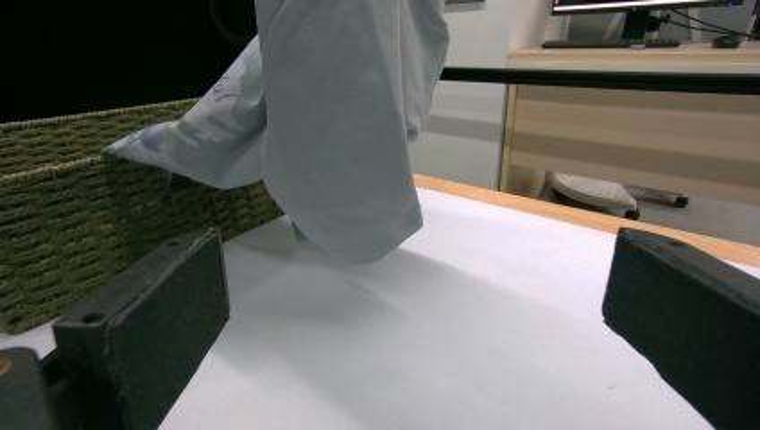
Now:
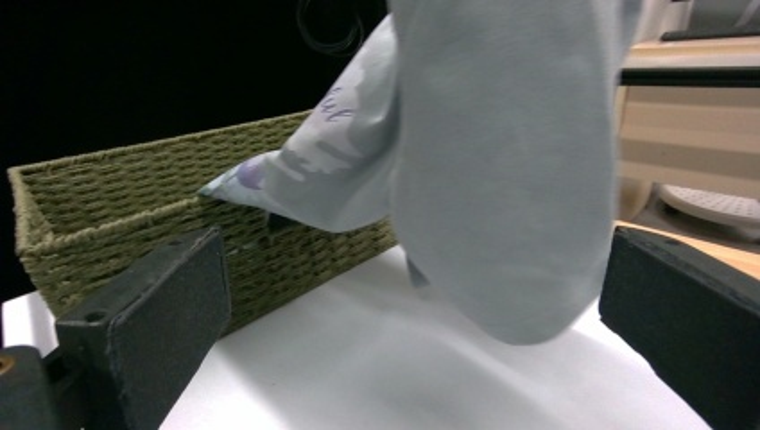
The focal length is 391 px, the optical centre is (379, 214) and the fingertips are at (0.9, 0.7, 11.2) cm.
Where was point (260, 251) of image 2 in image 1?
[164, 208]
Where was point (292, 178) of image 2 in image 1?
[188, 144]
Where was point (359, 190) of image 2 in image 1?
[242, 156]
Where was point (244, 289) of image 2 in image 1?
[149, 241]
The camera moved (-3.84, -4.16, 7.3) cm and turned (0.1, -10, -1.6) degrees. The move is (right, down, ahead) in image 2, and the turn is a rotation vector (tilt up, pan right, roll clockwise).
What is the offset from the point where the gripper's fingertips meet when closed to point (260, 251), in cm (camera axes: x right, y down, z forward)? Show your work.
Same point in image 1: (164, 208)
Lens distortion: small
With the camera's turn undone = (164, 208) rotated by (-0.1, 10, 1.6) degrees = (246, 204)
Disparity in y = 204 - 251 = -47 px
Pixels from centre = 204 - 214 = -10 px
Depth = (focal length * move down - pixels from centre * move ahead) / disparity = (391 * (-4.16) - (-10) * 7.3) / (-47) = (-1626.56 - (-73)) / (-47) = -1553.56 / (-47) = 33.1 cm
Right of the camera = (x - centre x) * depth / focal length = (260 - 379) * 33.1 / 391 = -10.1 cm
Down from the camera = (y - centre y) * depth / focal length = (251 - 214) * 33.1 / 391 = 3.1 cm
From the fingertips = (right, down, depth) - fingertips = (-10.1, 3.1, 33.1) - (0.9, 0.7, 11.2) = (-11.0, 2.4, 21.9) cm
Would the fingertips close on that exact spot? no
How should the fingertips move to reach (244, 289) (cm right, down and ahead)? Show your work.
Same point in image 1: (149, 241)
Lens distortion: small
With the camera's turn undone = (149, 241) rotated by (-0.1, 10, 1.6) degrees = (232, 234)
Disparity in y = 234 - 289 = -55 px
Pixels from centre = 234 - 214 = 20 px
Depth = (focal length * move down - pixels from centre * move ahead) / disparity = (391 * (-4.16) - 20 * 7.3) / (-55) = (-1626.56 - 146) / (-55) = -1772.56 / (-55) = 32.2 cm
Right of the camera = (x - centre x) * depth / focal length = (244 - 379) * 32.2 / 391 = -11.1 cm
Down from the camera = (y - centre y) * depth / focal length = (289 - 214) * 32.2 / 391 = 6.2 cm
From the fingertips = (right, down, depth) - fingertips = (-11.1, 6.2, 32.2) - (0.9, 0.7, 11.2) = (-12.0, 5.5, 21.0) cm
Would the fingertips close on that exact spot? no
